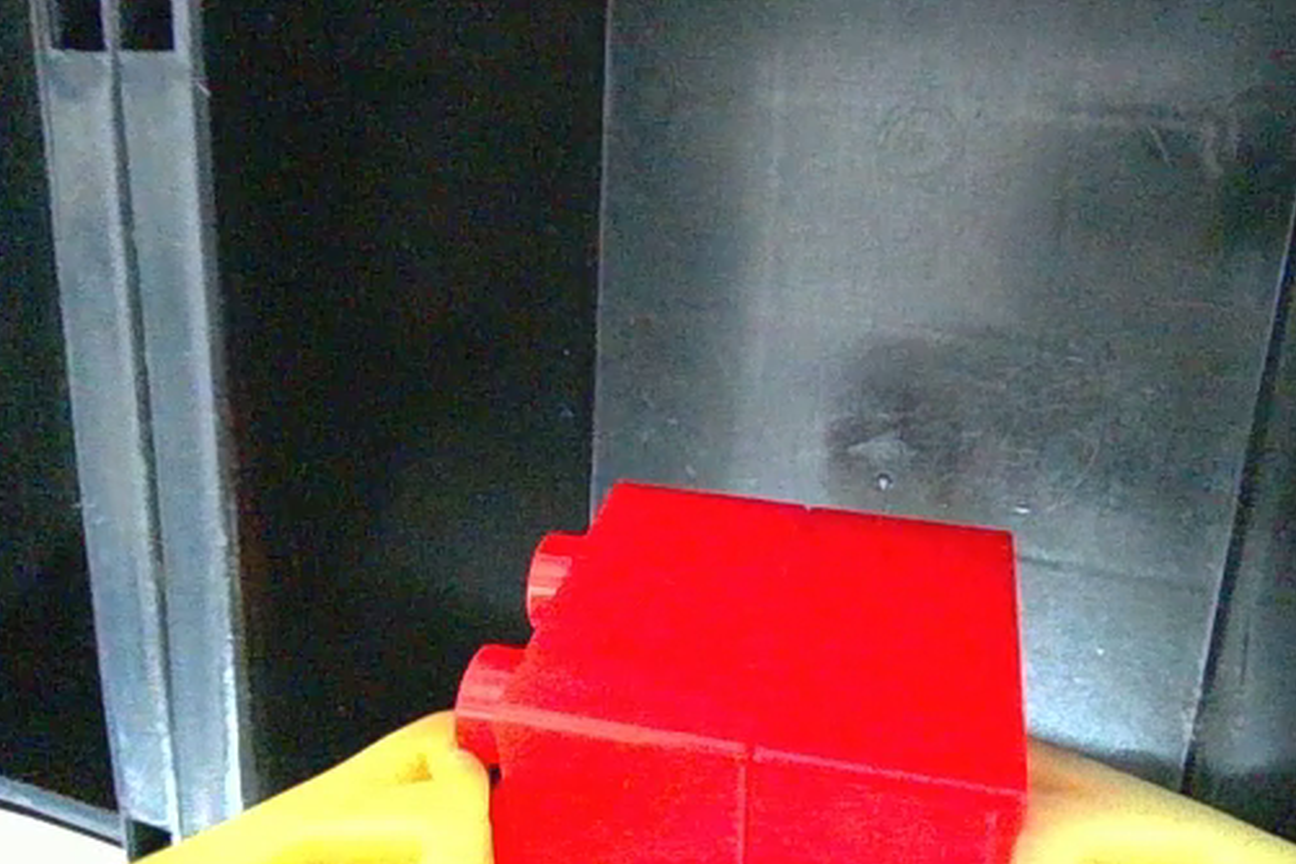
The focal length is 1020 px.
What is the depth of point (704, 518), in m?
0.093
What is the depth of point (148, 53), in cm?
8.8
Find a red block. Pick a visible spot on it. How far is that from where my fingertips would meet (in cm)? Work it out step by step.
Where the fingertips would meet: pixel (746, 785), depth ~ 9.4 cm
Red block: pixel (751, 730), depth ~ 7.0 cm
Ahead = object depth - fingertip depth = 7.0 - 9.4 = -2.4 cm
Right of the fingertips ~ 0.0 cm
Down from the fingertips ~ -1.2 cm
Distance = sqrt(ahead**2 + right**2 + down**2) = sqrt((-2.4)**2 + 0.0**2 + (-1.2)**2) = 2.7 cm
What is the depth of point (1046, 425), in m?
0.144
